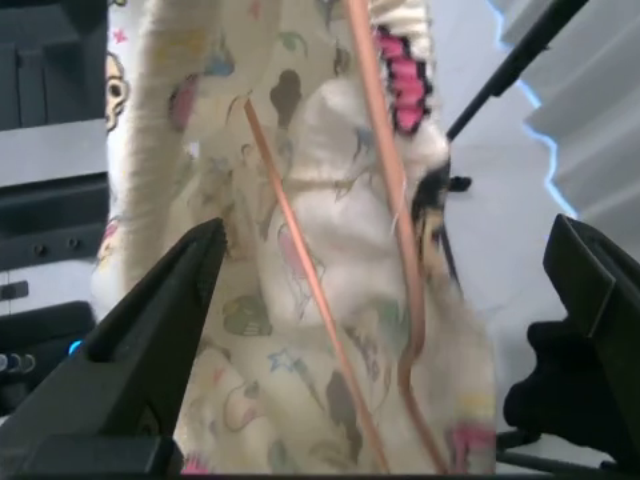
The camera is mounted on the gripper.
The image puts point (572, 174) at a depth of 1.28 meters.
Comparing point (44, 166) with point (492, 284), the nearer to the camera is point (44, 166).
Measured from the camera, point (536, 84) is 1.40 meters away.
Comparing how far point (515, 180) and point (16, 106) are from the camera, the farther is point (515, 180).
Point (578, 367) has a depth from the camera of 0.67 meters.
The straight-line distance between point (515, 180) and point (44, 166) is 1.30 meters.
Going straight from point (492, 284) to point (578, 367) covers 0.57 meters.
